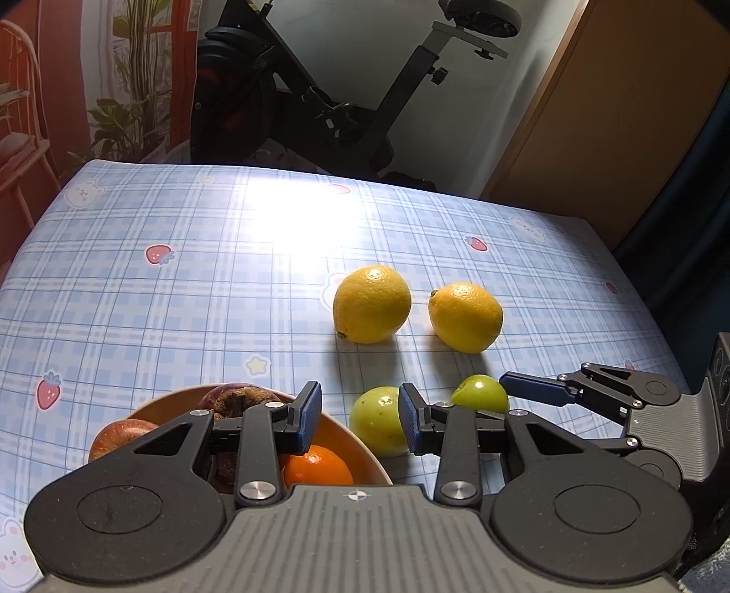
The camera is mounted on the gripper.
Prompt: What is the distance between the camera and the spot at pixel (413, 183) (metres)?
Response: approx. 1.187 metres

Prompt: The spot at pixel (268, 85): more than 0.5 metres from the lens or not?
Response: yep

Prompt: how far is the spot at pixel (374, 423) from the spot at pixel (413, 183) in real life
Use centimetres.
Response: approx. 114.1 centimetres

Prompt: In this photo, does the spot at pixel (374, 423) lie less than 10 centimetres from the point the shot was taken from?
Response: nope

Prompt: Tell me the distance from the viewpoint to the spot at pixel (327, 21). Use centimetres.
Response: approx. 85.5 centimetres

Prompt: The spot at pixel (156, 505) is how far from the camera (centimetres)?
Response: approx. 4.8 centimetres

